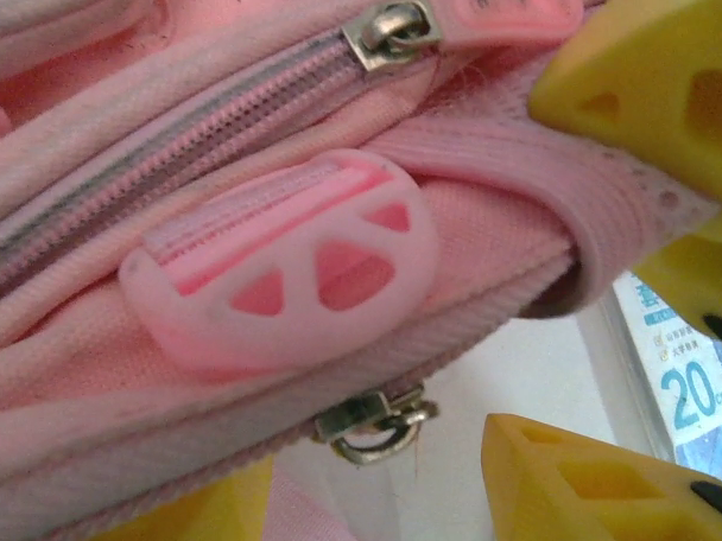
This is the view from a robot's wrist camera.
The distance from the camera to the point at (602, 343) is 0.218 m.
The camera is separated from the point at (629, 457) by 0.071 m.
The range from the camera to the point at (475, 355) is 0.198 m.
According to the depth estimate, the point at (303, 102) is 0.061 m from the camera.
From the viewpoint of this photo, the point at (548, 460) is 0.071 m away.
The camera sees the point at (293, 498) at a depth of 0.162 m.
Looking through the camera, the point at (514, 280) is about 0.050 m away.
